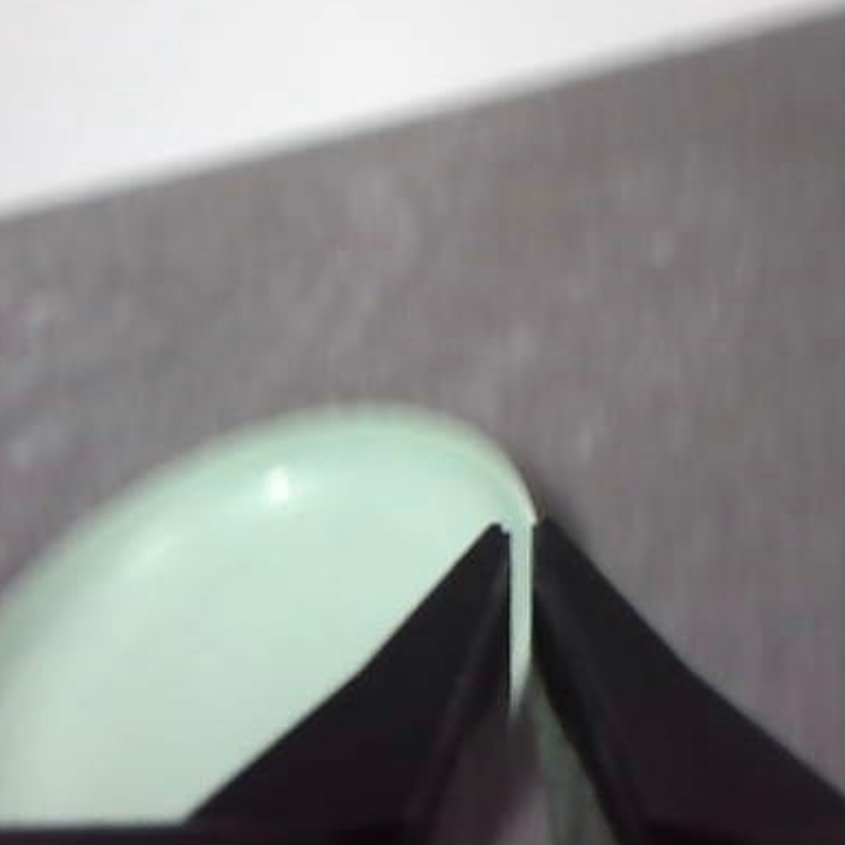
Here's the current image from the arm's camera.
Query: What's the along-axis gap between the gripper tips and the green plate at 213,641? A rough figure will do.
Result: The green plate at 213,641 is 17 cm ahead.
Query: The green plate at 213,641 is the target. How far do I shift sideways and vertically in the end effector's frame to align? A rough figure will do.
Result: You'd move 10 cm left and 15 cm down.
